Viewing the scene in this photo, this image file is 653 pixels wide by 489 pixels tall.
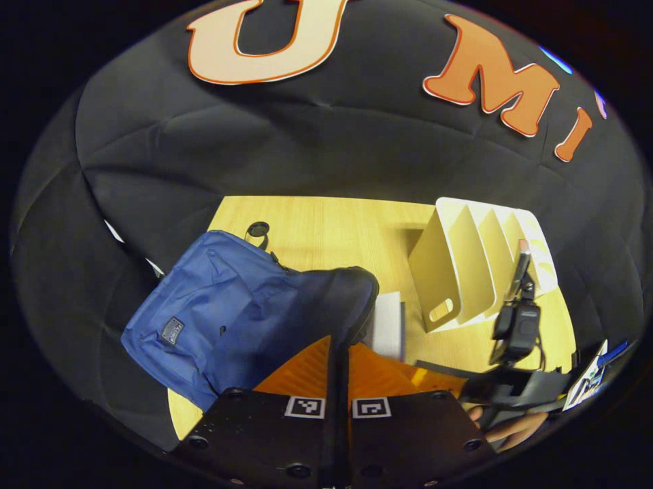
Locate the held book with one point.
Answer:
[387,324]

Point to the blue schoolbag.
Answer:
[213, 325]

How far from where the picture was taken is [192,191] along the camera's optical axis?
0.52 m

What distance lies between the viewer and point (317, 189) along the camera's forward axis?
0.58 m

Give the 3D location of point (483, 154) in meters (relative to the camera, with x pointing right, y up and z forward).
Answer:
(0.407, 0.274, 0.414)

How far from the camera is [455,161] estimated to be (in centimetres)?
45.4

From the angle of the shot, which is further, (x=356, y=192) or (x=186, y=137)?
(x=356, y=192)

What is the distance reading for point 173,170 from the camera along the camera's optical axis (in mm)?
439

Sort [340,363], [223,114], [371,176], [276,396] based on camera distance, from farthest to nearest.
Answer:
[371,176]
[223,114]
[340,363]
[276,396]

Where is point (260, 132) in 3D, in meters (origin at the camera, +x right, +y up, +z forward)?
(-0.145, 0.275, 0.398)

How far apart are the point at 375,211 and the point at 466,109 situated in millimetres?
418

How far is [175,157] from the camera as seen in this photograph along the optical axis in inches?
16.02

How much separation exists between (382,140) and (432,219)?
22.7cm

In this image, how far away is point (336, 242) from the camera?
21.14 inches

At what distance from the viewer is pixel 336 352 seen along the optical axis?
0.12 metres

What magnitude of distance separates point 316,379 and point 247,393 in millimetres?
35

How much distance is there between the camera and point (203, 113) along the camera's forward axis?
12.63 inches

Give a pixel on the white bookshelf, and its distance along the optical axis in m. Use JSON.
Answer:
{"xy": [478, 265], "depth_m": 0.345}

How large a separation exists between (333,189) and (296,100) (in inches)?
11.96

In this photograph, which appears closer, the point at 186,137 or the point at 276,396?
the point at 276,396
